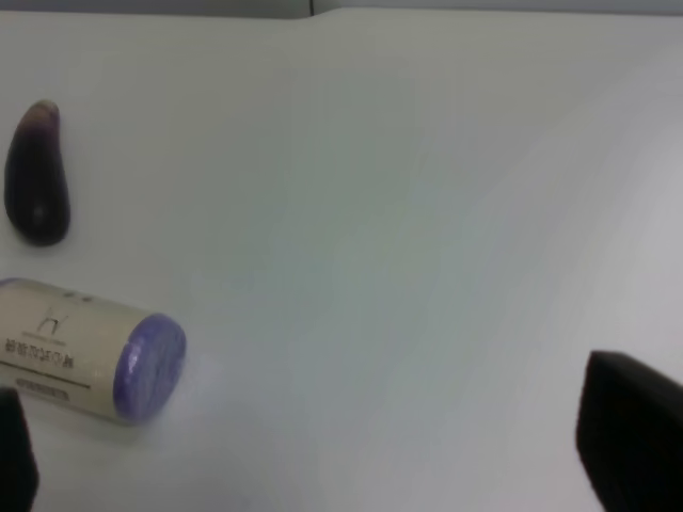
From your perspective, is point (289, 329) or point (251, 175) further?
point (251, 175)

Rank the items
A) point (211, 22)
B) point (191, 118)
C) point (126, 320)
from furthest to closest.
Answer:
point (211, 22) > point (191, 118) > point (126, 320)

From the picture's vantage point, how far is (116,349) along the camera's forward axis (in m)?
0.349

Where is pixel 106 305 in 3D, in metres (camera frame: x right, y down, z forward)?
(-0.137, 0.020, 0.373)

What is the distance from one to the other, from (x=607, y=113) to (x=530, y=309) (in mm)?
204

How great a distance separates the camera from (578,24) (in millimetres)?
598

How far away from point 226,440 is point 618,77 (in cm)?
43.0

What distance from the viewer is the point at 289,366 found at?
40.8 cm

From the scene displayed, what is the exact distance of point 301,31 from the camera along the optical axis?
1.987 ft

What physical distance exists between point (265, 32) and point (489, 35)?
0.668 ft

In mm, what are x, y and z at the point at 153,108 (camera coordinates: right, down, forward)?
(-163, -135, 552)

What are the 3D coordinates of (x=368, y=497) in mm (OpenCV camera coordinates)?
(11, 125, 360)

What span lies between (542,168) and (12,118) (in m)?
0.433

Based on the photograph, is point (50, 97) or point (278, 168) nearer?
point (278, 168)

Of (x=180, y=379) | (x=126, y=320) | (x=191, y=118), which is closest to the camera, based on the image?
(x=126, y=320)

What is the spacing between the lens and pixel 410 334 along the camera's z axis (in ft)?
1.371

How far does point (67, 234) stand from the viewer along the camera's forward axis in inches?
18.77

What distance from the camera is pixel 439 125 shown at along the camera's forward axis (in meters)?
0.528

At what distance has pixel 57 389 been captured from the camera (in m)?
0.360

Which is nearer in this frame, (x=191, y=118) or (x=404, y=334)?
(x=404, y=334)

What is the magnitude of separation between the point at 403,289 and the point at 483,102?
7.78 inches

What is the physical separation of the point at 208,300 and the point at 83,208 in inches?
5.24

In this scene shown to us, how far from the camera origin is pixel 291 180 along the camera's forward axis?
499 mm
